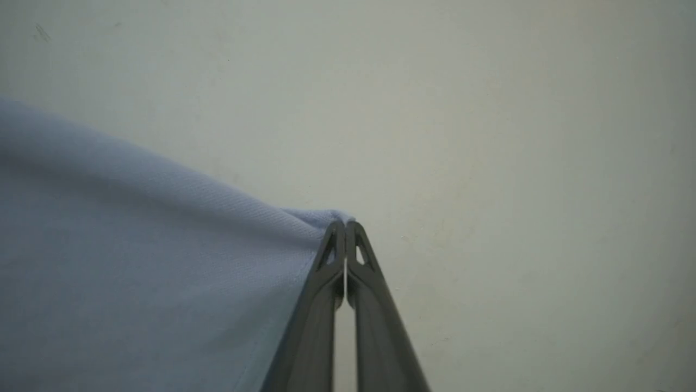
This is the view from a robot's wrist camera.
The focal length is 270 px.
> Which of the point at x=452, y=93 and the point at x=503, y=272 is at the front, depth-wise?
The point at x=452, y=93
> How much distance separates the camera from the point at x=314, y=24? [mm]
~212 millimetres
> What is the depth value of the point at x=151, y=120? [mm]
~218 millimetres
> Along the viewing direction, how far away is the point at x=118, y=342? [mm]
~209 millimetres
> How much distance separates the camera from the point at x=474, y=109? [mm]
~237 millimetres
> How much distance separates the camera from the point at x=479, y=31? [mm]
~224 millimetres
